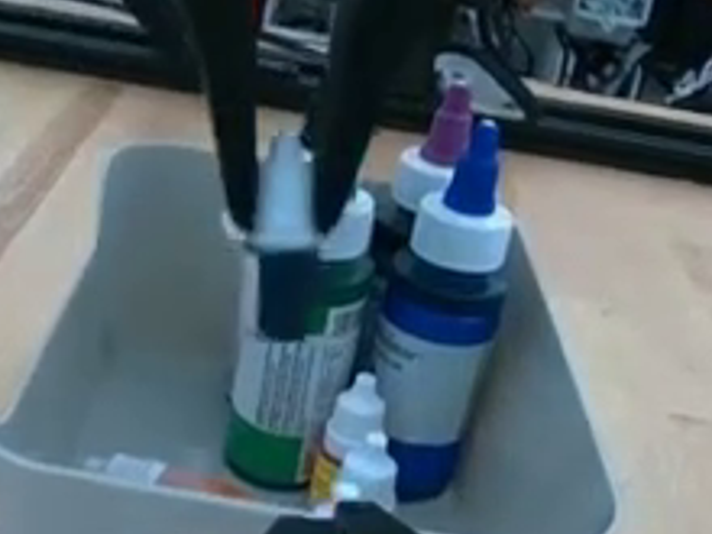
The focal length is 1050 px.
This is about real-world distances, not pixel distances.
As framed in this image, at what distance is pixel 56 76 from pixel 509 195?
11.61 inches

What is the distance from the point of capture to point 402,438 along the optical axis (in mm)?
328

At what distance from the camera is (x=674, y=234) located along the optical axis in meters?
0.628

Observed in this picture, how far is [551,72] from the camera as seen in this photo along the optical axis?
2154mm

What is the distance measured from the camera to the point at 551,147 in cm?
71.4

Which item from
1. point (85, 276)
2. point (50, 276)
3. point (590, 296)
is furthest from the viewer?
point (590, 296)

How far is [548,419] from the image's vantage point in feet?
0.904

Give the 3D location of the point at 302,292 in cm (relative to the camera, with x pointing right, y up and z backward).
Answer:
(-1.6, -0.8, -30.3)

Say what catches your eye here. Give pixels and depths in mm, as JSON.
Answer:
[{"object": "food coloring bottle", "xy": [296, 354], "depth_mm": 309}]

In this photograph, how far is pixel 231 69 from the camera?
230mm

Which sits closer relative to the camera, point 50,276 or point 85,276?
point 85,276

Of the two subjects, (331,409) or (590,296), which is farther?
(590,296)

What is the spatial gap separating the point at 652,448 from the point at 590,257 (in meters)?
0.177

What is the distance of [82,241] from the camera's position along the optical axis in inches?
18.45

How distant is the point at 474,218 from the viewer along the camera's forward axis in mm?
307

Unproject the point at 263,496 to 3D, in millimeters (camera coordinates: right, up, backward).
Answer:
(-29, -72, -328)

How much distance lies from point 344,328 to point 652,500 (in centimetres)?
14.0

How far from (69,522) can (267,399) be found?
12.7 centimetres
